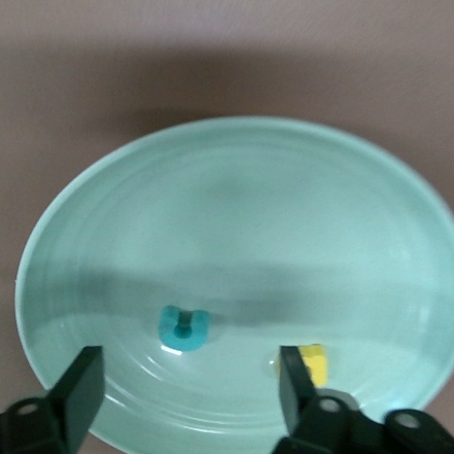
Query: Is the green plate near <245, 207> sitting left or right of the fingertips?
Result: Right
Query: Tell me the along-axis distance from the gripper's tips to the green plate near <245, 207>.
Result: 13 millimetres
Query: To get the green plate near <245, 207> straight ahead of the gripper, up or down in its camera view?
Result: Up
